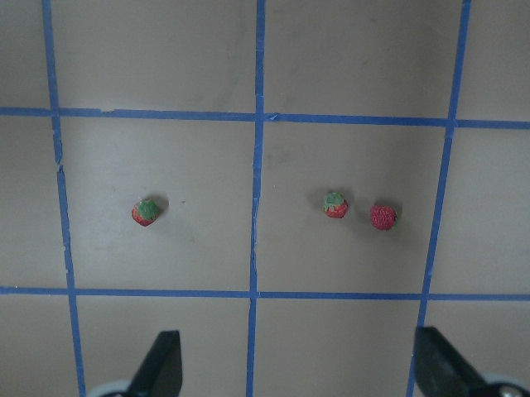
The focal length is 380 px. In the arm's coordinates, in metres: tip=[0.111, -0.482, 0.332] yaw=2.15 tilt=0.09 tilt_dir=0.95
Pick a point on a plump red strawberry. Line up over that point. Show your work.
Plump red strawberry: at (383, 215)
Spot straight below the gripper: (270, 197)
Gap right in the picture ≈ 0.141 m
Gap up in the picture ≈ -0.023 m
Picture right, in the arm's axes = (cos(yaw), sin(yaw)) = (cos(2.15), sin(2.15)) = (-0.547, 0.837)
Picture up, in the arm's axes = (-sin(yaw), cos(yaw)) = (-0.837, -0.547)
Move = gap right × picture right + gap up × picture up = 0.141 × (-0.547, 0.837) + (-0.023) × (-0.837, -0.547) = (-0.058, 0.131) m
Target = tip + move = (0.111, -0.482) + (-0.058, 0.131) = (0.053, -0.351) m
Length of the move = √((-0.058)² + 0.131²) = 0.143 m
Lined up before moving (within 0.02 m)? 0.143 ≥ 0.02, so no
